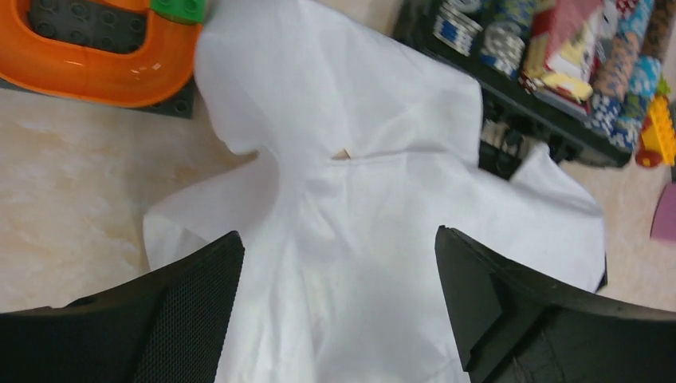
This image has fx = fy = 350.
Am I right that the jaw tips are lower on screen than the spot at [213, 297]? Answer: No
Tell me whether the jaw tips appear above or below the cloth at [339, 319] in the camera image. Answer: Above
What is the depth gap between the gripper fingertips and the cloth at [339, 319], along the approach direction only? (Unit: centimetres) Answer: 2.9 centimetres
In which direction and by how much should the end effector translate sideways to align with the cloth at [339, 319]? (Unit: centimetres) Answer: Left 0.4 centimetres
